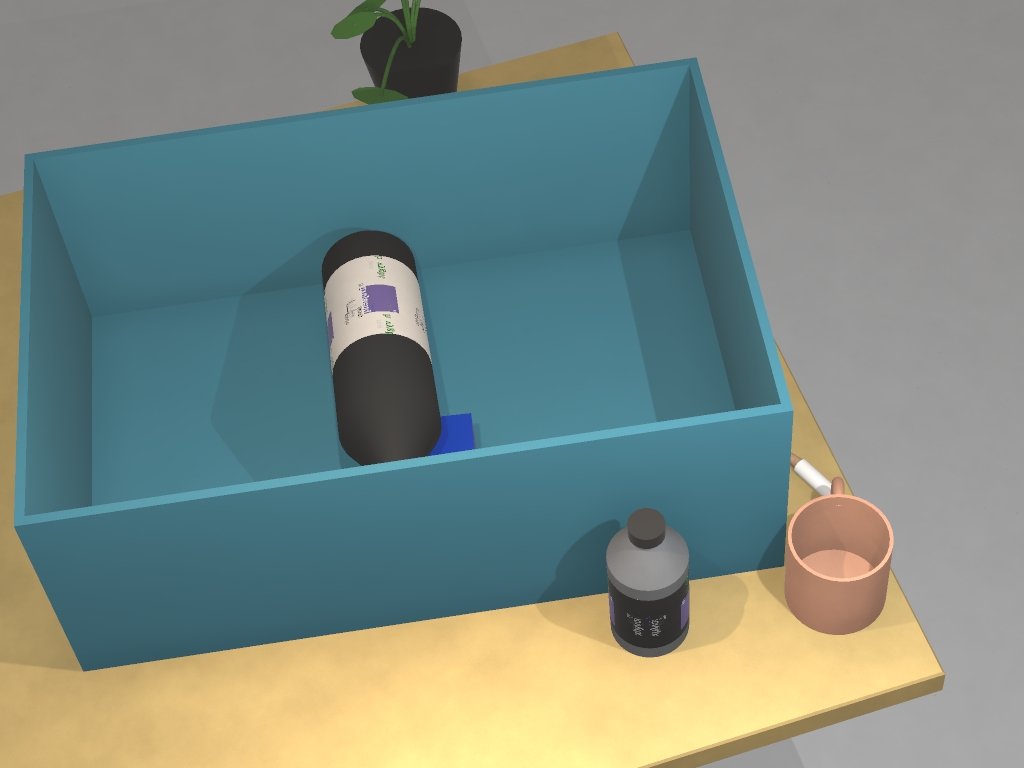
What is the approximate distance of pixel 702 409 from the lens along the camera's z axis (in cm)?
181.5

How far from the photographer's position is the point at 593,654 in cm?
167.1

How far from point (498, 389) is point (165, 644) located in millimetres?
387

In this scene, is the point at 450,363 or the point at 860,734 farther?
the point at 860,734

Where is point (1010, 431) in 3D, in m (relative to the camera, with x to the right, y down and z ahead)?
(0.675, 0.064, 2.722)

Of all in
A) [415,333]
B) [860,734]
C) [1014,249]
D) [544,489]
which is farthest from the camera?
[1014,249]

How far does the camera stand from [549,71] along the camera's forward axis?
2.105 meters

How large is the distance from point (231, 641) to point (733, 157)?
1600 millimetres

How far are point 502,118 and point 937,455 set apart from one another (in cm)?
112.7

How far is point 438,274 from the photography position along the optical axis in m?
1.938

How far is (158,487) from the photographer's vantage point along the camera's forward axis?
180.6 centimetres

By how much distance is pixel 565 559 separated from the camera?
165.8cm

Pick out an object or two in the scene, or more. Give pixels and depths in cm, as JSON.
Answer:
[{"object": "bottle", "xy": [648, 585], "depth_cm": 158.3}]

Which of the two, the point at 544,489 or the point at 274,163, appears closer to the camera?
the point at 544,489

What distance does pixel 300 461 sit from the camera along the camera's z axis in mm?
1812

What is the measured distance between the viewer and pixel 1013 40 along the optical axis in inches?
125.43

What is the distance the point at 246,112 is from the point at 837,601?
6.018 ft

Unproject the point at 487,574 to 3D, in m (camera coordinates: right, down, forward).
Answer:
(-0.020, 0.157, 1.661)
